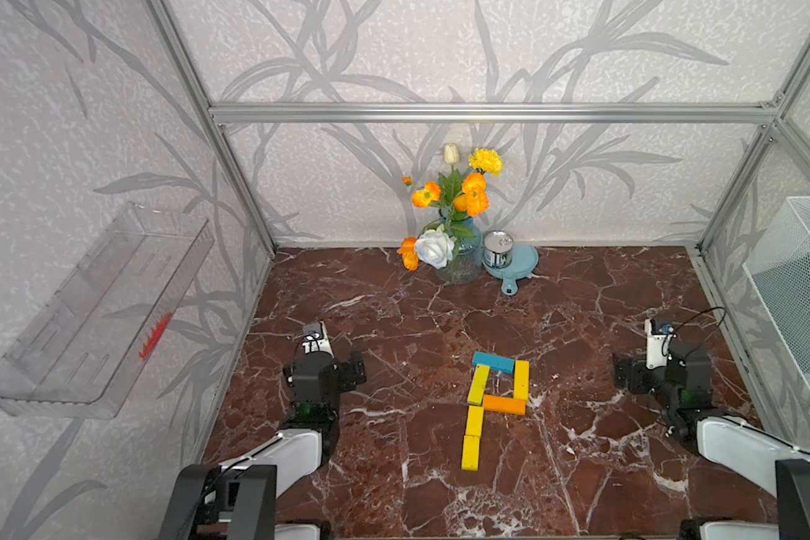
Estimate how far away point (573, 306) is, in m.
1.11
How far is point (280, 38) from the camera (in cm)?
86.5
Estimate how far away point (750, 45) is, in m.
0.88
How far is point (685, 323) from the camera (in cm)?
107.7
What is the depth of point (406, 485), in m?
0.84
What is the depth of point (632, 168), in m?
1.10
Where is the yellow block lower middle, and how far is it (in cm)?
(475, 412), 92.1 cm
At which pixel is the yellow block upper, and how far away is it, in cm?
(478, 385), 95.9 cm
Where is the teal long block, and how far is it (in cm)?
(499, 363), 99.3 cm
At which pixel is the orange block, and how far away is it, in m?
(492, 403), 0.938 m
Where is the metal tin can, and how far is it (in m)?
(499, 244), 1.162 m
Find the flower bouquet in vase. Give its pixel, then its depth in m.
(452, 244), 0.849 m
